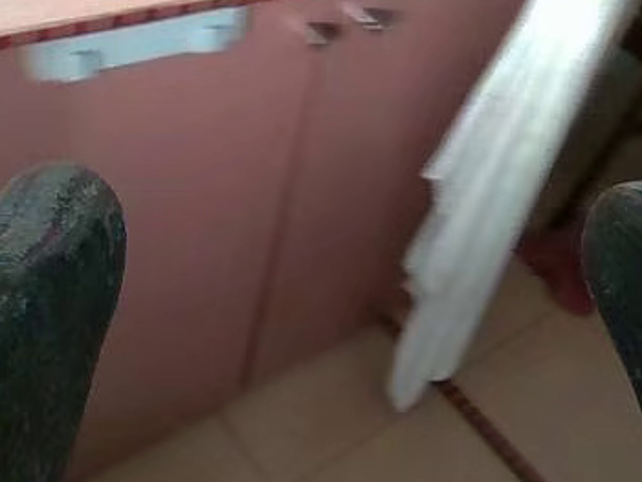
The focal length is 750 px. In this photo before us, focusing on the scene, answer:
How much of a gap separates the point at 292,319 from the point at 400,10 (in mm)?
442

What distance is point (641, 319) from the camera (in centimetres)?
9.1

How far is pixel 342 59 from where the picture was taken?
2.007ft

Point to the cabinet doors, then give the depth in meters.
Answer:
[270, 160], 0.656 meters

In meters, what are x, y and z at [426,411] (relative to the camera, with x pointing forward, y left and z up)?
(1.048, -0.145, -0.235)

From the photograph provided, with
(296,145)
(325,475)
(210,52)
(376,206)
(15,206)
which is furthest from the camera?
(325,475)

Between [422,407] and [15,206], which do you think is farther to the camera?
[422,407]

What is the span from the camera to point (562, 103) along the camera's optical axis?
67.2 centimetres

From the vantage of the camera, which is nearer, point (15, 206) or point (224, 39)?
point (15, 206)

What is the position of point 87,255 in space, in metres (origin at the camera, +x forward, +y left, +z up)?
(0.086, 0.027, -0.002)

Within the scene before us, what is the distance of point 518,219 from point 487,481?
1.307 ft

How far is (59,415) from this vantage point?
80mm

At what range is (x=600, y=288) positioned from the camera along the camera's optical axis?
0.334 feet

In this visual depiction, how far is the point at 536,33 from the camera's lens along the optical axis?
639 millimetres

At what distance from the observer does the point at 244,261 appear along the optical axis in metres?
0.758

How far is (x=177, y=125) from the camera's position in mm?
545

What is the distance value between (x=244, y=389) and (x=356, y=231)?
27.9 cm

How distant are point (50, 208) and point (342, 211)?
0.724 meters
